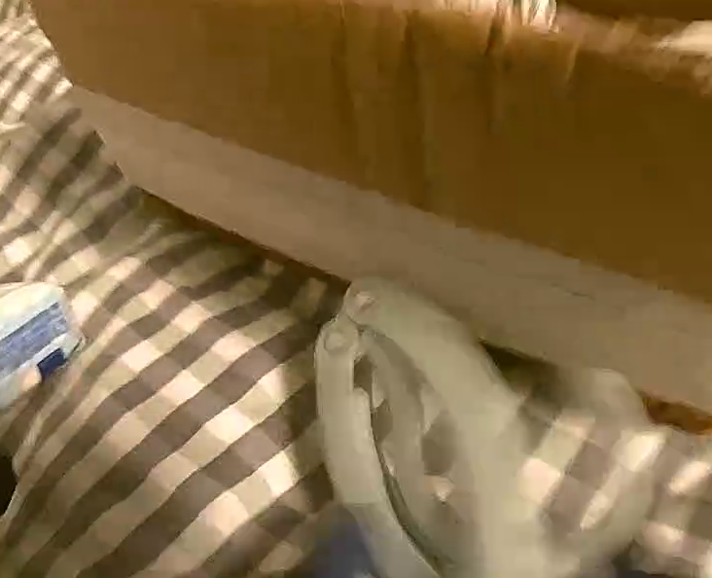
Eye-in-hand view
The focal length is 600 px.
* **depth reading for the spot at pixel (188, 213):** 206 millimeters
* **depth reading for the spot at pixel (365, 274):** 154 millimeters
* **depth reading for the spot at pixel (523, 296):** 121 millimeters
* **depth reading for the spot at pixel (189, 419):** 154 millimeters
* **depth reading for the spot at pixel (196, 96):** 128 millimeters
